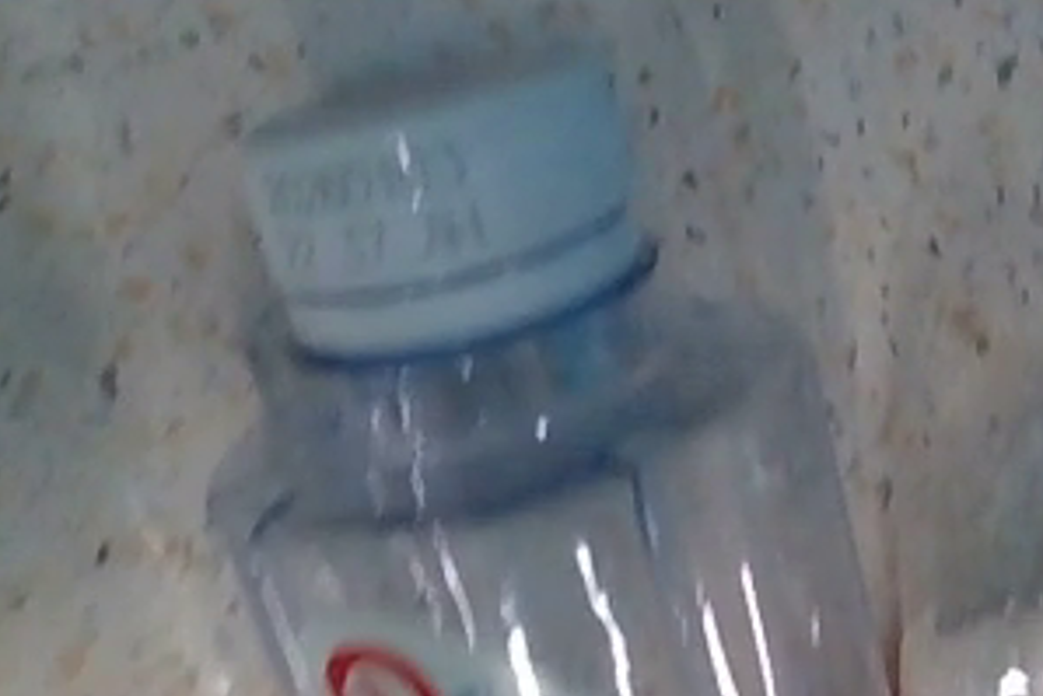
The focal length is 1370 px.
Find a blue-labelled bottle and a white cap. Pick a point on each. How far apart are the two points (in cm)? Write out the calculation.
Blue-labelled bottle: pixel (526, 508), depth ~ 10.2 cm
White cap: pixel (442, 211), depth ~ 10.2 cm
Difference across the image ~ 2.3 cm
Depth difference = 10.2 - 10.2 = 0.0 cm
Distance = sqrt(difference across the image**2 + depth difference**2) = sqrt(2.3**2 + 0.0**2) = 2.3 cm
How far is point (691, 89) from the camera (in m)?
0.16
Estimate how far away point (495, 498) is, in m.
0.10
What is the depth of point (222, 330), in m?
0.14
